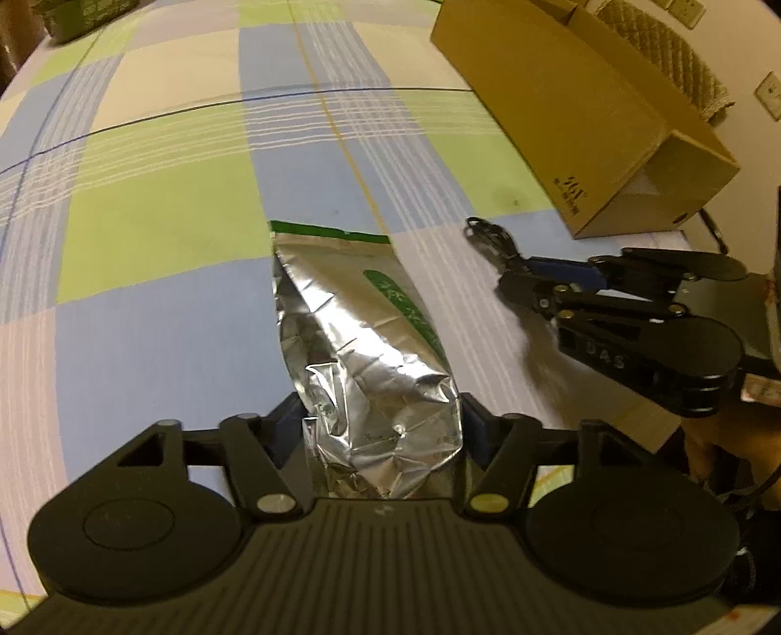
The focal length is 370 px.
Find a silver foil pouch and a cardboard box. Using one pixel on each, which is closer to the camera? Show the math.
Silver foil pouch: at (361, 349), depth: about 12.9 cm
Cardboard box: at (619, 151), depth: about 20.2 cm
Depths: 12.9 < 20.2
Closer to the camera: silver foil pouch
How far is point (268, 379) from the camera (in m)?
0.18
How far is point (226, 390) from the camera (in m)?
0.17
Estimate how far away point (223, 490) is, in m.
0.14
